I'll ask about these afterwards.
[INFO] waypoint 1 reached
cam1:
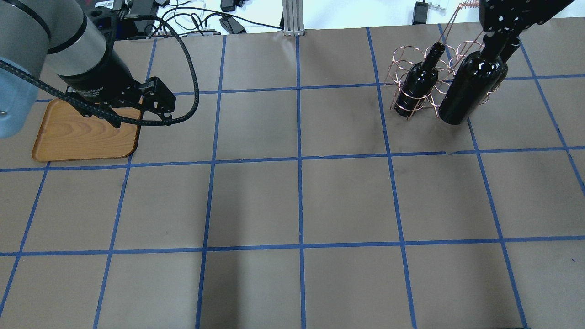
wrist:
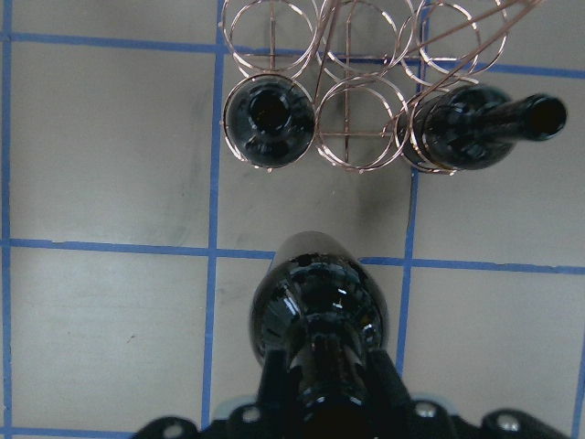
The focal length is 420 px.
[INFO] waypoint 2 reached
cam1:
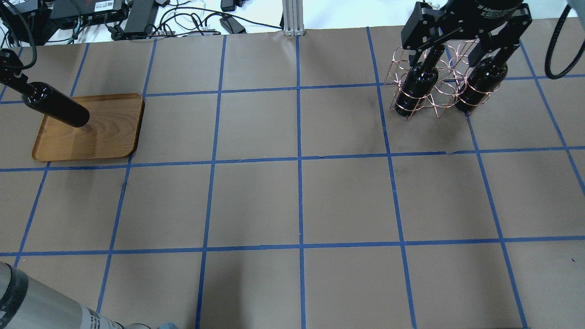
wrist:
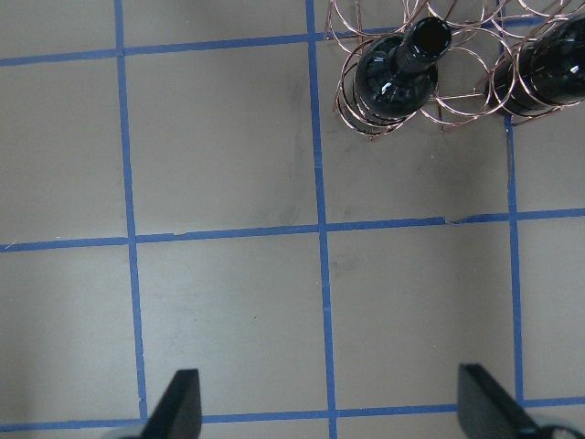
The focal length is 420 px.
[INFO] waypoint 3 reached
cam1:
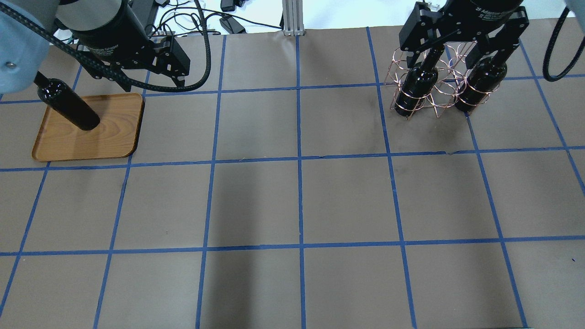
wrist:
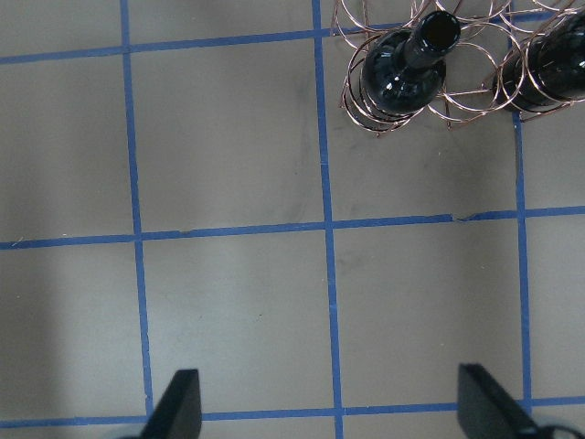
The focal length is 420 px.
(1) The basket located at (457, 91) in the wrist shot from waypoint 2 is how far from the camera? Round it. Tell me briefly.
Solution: Depth: 0.52 metres.
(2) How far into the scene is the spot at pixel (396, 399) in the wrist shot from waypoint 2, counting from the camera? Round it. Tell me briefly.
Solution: I'd say 0.54 metres.
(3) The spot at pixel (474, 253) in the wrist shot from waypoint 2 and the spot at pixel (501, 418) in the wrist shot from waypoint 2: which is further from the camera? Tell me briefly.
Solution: The more distant is the spot at pixel (474, 253) in the wrist shot from waypoint 2.
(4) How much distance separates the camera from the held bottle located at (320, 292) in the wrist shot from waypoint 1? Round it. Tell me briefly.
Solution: Somewhere near 0.20 metres.
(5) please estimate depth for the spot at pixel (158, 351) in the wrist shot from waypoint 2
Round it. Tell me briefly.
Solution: Roughly 0.55 metres from the viewpoint.
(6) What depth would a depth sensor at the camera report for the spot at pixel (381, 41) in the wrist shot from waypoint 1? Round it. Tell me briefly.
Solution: Depth: 0.49 metres.
